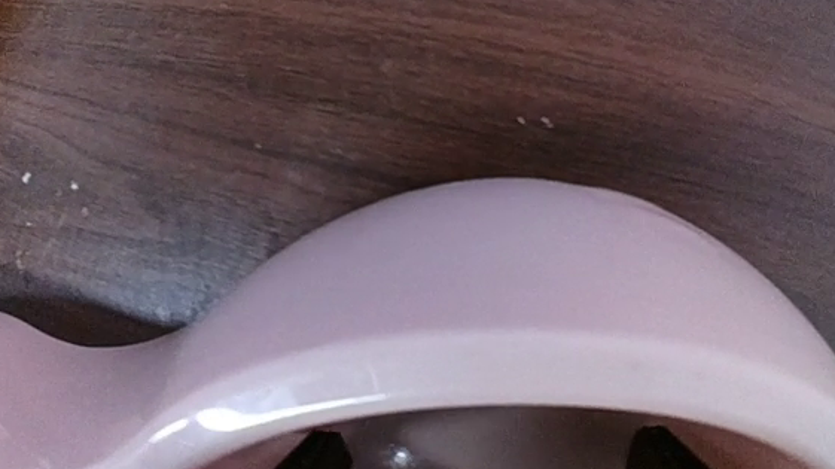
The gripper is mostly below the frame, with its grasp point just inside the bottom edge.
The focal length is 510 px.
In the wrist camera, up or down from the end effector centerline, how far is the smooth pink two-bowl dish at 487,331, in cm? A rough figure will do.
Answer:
6cm up
